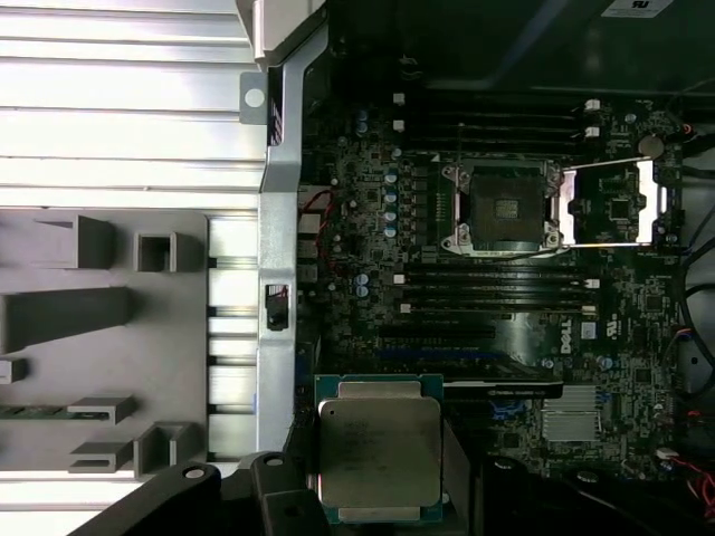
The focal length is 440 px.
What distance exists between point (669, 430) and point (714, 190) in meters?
0.202

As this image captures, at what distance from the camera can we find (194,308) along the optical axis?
13.91 inches

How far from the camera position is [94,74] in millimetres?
355

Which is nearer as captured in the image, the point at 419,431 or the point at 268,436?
the point at 419,431

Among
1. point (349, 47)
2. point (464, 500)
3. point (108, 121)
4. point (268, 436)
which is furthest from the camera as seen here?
point (108, 121)

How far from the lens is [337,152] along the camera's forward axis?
342 mm

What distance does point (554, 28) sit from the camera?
25.8 centimetres

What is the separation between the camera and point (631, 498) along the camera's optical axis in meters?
0.095

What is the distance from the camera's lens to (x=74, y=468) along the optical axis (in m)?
0.328

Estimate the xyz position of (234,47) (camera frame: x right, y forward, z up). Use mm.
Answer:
(-99, 357, 186)

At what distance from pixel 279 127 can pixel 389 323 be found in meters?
0.184

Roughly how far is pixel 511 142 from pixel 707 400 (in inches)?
10.19

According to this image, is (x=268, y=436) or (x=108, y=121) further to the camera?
(x=108, y=121)

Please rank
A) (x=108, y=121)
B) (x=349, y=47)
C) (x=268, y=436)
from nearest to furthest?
1. (x=268, y=436)
2. (x=349, y=47)
3. (x=108, y=121)

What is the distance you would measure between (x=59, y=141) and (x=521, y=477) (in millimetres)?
405

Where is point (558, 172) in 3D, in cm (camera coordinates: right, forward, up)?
(15.7, 34.0, 8.0)

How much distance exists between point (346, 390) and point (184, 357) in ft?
0.789

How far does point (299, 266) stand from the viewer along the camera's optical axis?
325mm

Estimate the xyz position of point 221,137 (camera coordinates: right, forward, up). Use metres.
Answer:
(-0.108, 0.357, 0.112)

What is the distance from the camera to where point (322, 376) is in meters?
0.155

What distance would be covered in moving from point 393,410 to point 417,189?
21.8cm

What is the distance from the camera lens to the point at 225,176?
0.357 metres

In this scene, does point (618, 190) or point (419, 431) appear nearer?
point (419, 431)
